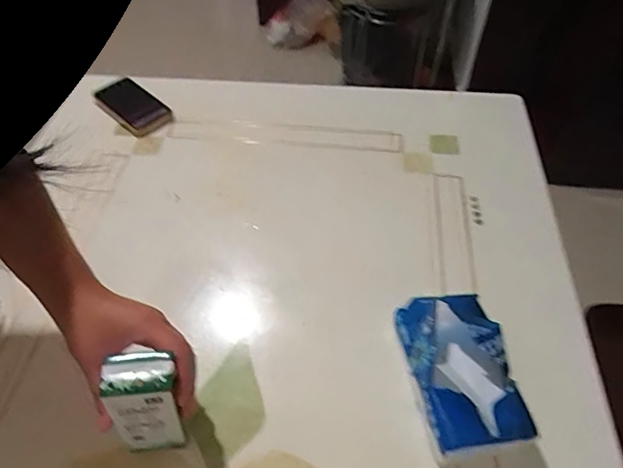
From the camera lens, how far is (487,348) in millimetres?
488

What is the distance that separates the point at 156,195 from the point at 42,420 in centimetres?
32.4

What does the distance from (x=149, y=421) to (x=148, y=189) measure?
38.1 centimetres

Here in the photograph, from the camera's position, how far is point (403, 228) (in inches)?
27.24

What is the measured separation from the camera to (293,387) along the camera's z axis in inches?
23.41

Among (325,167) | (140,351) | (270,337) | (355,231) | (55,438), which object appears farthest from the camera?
(325,167)

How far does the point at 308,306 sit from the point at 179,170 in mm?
305

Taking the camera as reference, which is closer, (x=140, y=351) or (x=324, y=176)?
(x=140, y=351)

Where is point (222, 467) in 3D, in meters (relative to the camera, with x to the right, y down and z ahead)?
(-0.088, 0.229, 0.472)

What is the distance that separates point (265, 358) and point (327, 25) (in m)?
1.975

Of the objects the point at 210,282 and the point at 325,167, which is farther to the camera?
the point at 325,167

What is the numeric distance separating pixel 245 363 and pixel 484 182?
42.2 centimetres

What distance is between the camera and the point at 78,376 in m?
0.537

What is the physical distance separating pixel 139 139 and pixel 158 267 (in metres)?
0.260

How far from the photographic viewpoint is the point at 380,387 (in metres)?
0.592

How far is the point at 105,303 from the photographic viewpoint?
1.448 feet

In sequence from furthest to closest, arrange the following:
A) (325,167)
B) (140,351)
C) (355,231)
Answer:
1. (325,167)
2. (355,231)
3. (140,351)

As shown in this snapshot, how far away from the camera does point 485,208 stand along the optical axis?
26.83 inches

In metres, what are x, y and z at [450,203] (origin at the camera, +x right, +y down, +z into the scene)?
(0.198, -0.044, 0.688)

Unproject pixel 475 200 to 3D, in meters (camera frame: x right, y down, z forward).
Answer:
(0.230, -0.048, 0.676)

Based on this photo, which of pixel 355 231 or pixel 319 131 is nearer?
pixel 355 231

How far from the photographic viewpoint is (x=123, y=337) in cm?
42.4

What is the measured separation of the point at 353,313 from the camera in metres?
0.630
